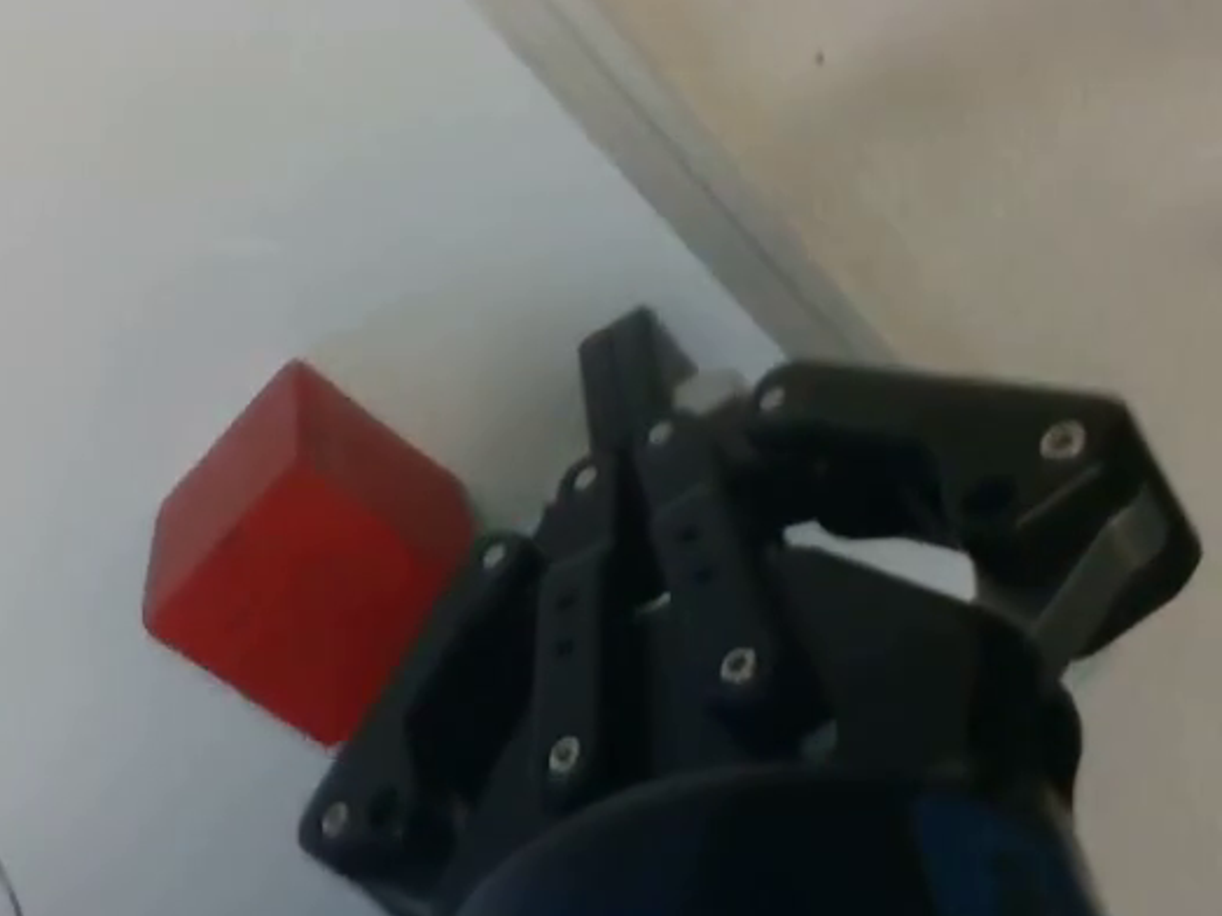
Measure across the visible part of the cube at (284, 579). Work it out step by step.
Physical size ≈ 6.5 cm
Opposite edges: (218, 679), (385, 428)
Size in pixels = √((385 - 218)² + (679 - 428)²) = 301 px
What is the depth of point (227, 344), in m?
0.30
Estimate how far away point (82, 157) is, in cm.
27.8
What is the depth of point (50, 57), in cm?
26.8
